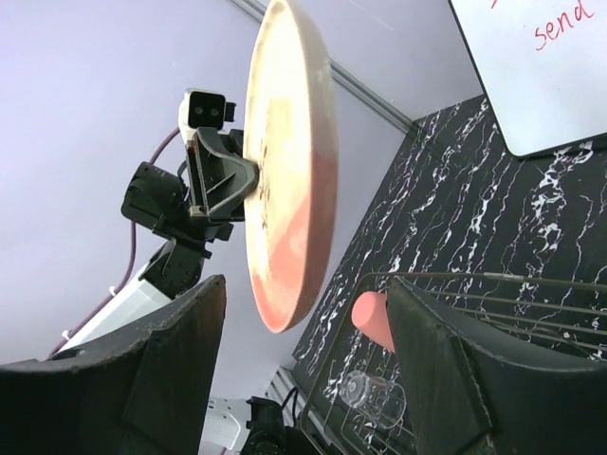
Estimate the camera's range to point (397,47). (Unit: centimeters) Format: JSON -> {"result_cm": 77.8}
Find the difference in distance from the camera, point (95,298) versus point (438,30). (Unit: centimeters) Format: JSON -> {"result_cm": 11.9}
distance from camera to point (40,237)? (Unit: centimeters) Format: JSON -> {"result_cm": 76.5}
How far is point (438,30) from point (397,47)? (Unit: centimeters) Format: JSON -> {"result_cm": 10.8}
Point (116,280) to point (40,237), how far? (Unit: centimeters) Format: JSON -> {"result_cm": 17.2}
